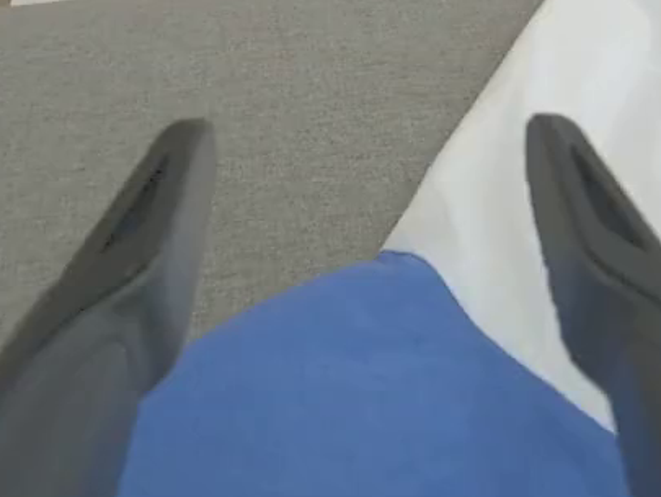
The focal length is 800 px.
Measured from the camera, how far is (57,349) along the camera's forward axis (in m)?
0.076

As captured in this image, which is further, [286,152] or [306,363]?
[286,152]

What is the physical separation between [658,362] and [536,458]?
0.157 metres

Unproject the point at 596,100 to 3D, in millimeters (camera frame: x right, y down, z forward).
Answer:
(103, -57, 301)

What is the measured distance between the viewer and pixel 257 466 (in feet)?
0.733

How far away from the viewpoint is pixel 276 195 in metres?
0.297

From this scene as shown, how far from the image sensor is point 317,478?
219 mm

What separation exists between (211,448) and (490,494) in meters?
0.074

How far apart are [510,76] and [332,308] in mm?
121

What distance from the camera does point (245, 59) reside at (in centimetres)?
35.3

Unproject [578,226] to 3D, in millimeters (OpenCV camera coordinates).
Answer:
(27, -3, 89)

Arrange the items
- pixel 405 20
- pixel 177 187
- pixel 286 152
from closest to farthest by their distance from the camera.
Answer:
pixel 177 187, pixel 286 152, pixel 405 20

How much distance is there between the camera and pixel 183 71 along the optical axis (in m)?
0.349

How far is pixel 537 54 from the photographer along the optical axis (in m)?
0.306

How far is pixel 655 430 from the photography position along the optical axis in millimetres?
75

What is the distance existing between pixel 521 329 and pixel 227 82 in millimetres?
172

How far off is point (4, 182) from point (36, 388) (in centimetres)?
26.1

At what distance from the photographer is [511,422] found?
0.749 ft

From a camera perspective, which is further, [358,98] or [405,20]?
[405,20]

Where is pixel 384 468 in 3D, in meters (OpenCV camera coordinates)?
(0.014, 0.055, 0.220)

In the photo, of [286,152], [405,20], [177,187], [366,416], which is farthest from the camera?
[405,20]
